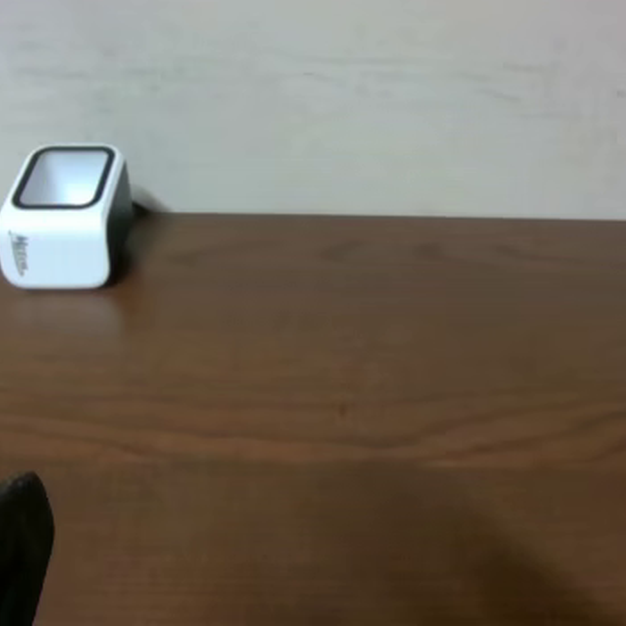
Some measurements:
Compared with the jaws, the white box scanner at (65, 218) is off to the left.
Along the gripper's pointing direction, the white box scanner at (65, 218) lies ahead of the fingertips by 359mm.
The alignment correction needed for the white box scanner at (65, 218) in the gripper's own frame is 204mm to the left and 54mm down.
